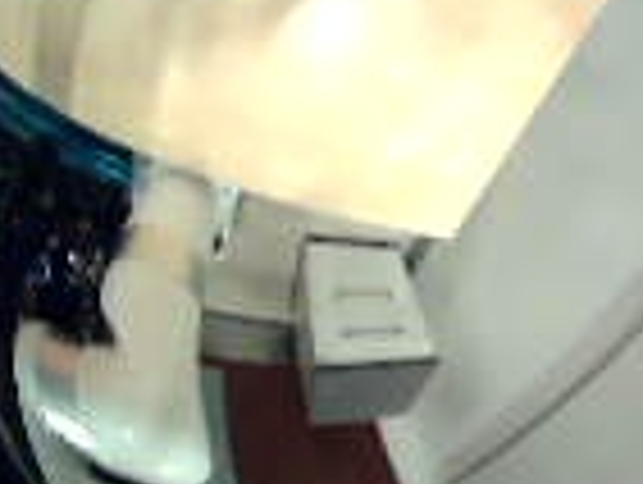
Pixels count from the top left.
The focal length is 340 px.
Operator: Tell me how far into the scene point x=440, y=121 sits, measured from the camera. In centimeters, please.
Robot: 34.6 centimetres, roughly.
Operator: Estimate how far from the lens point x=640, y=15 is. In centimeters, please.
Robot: Around 44.8 centimetres.
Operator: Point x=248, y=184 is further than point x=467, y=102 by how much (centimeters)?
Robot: By about 7.5 centimetres.
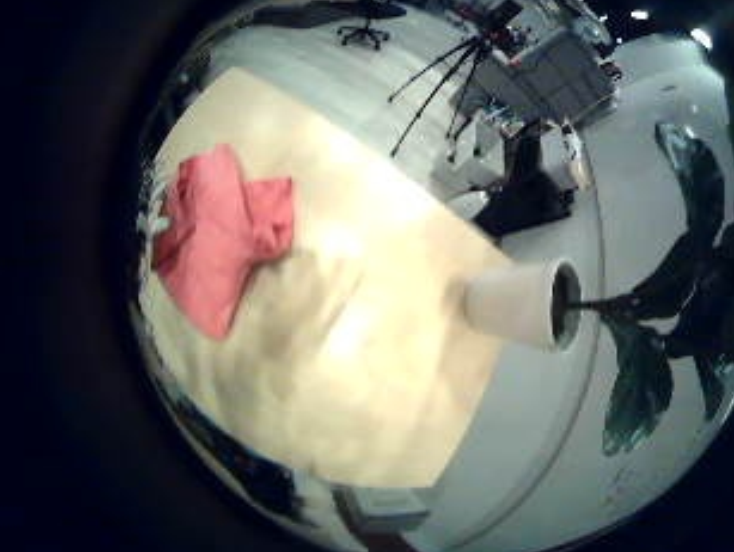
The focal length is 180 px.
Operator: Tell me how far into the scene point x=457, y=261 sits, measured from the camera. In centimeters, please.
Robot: 37.6 centimetres, roughly.
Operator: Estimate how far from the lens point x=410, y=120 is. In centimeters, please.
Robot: Around 115.8 centimetres.
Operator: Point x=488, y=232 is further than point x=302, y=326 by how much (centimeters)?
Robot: By about 86.6 centimetres.
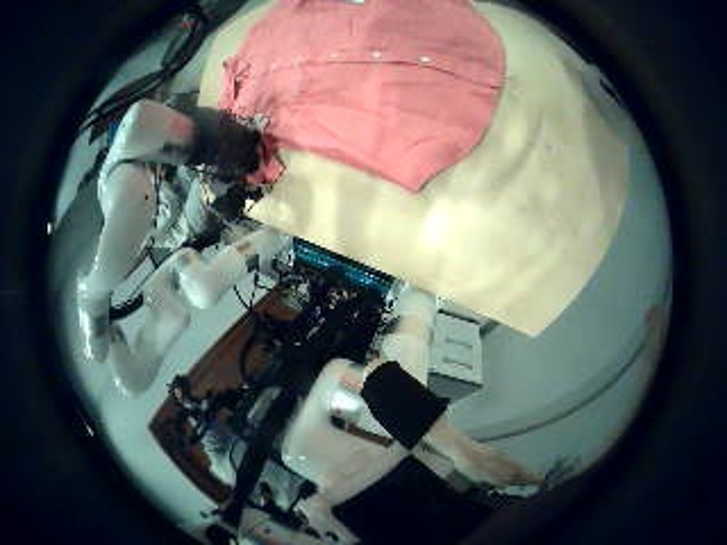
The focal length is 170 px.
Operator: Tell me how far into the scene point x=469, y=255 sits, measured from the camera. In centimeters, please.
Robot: 27.9 centimetres, roughly.
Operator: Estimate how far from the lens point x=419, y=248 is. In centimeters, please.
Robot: Around 31.5 centimetres.
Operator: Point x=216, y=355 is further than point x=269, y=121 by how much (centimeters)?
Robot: By about 83.8 centimetres.
